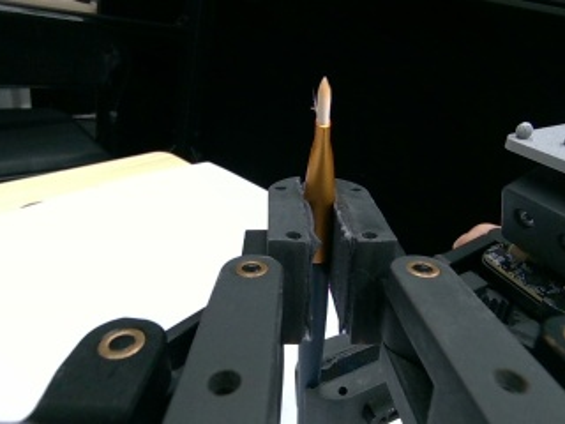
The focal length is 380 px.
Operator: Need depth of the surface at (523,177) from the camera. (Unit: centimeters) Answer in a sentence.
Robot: Seen from the camera, the surface at (523,177) lies at a depth of 15 centimeters.
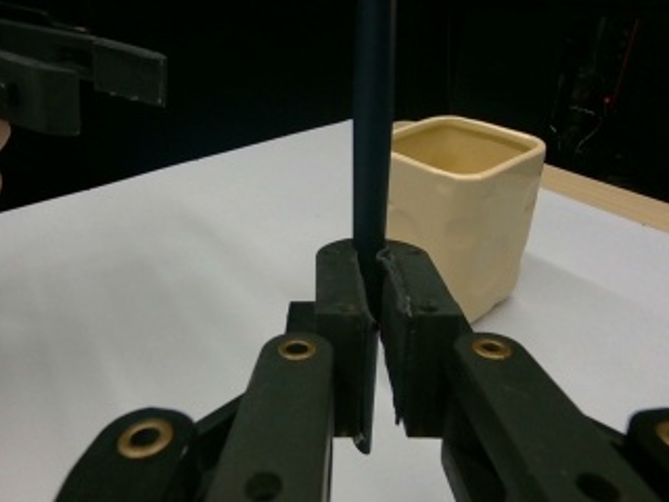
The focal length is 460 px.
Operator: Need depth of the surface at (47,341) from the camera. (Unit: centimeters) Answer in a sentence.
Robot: Seen from the camera, the surface at (47,341) lies at a depth of 30 centimeters.
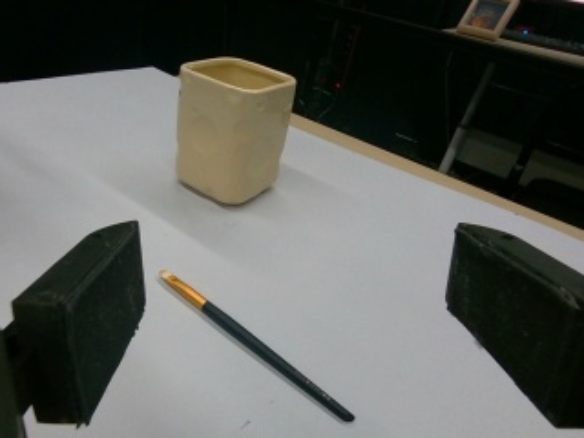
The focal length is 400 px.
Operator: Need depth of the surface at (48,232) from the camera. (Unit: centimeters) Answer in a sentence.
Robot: Seen from the camera, the surface at (48,232) lies at a depth of 28 centimeters.
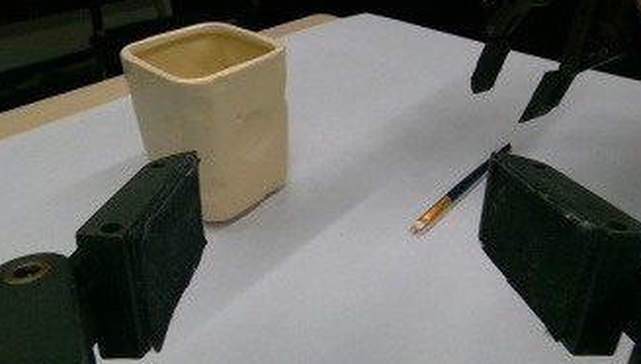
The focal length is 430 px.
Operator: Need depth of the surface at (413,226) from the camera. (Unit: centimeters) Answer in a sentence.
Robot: Seen from the camera, the surface at (413,226) lies at a depth of 29 centimeters.
